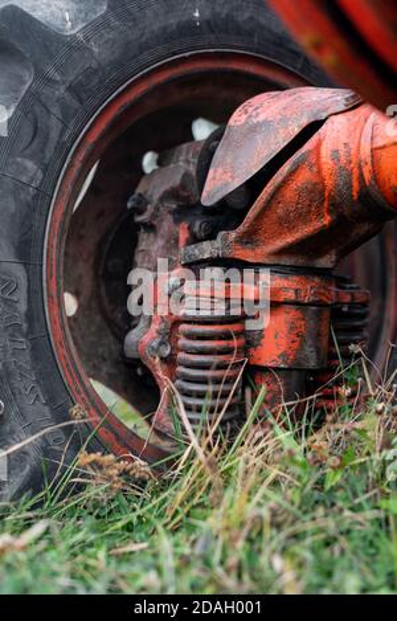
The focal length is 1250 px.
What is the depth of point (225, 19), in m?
1.624
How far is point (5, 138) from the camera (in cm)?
147.6
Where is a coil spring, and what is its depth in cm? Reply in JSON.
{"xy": [211, 366], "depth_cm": 149.2}
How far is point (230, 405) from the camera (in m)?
1.505
